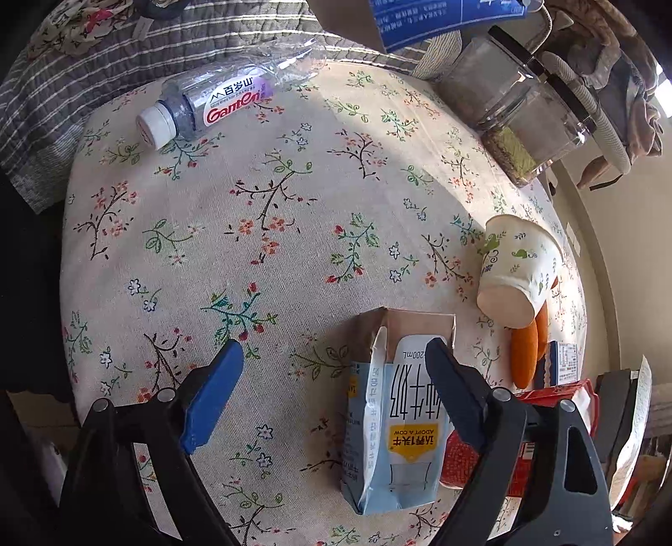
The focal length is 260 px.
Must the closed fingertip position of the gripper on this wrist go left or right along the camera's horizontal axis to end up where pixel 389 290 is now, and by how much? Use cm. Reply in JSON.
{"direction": "right", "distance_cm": 3.4}

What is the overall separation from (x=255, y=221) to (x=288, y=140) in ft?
0.246

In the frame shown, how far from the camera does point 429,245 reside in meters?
0.191

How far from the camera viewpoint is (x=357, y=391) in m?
0.123

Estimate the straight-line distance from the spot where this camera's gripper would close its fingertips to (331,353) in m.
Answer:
0.017

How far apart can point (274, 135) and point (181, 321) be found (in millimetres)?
147

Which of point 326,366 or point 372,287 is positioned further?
point 372,287

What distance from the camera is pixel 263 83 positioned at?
0.145m

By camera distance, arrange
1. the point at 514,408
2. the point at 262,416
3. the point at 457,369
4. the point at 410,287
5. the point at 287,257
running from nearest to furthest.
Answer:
the point at 514,408 < the point at 457,369 < the point at 262,416 < the point at 287,257 < the point at 410,287

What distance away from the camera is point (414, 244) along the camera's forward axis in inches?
7.31

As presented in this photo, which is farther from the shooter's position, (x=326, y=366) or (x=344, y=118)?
(x=344, y=118)

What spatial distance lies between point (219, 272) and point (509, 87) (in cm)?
37.7

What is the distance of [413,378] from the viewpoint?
0.126 metres

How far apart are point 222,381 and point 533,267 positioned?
0.695ft

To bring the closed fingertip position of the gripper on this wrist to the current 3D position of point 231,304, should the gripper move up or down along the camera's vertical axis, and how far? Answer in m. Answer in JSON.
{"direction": "up", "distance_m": 0.020}

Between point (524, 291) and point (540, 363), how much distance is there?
0.115 metres

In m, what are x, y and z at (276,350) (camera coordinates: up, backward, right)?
(-0.042, -0.135, -0.032)

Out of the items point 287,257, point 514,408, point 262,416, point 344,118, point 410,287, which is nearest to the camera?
point 514,408

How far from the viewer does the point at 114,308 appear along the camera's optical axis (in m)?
0.108

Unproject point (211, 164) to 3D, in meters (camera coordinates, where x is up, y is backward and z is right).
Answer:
(0.076, -0.152, -0.085)

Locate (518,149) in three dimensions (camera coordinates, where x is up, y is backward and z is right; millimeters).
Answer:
(167, -251, 244)

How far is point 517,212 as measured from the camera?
25.6 cm

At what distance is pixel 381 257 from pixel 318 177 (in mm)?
71

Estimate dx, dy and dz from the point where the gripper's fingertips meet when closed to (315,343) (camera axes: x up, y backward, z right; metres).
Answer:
(-0.002, -0.013, -0.013)

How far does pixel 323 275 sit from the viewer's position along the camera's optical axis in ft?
0.513

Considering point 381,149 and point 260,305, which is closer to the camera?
point 260,305

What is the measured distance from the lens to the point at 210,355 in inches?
4.83
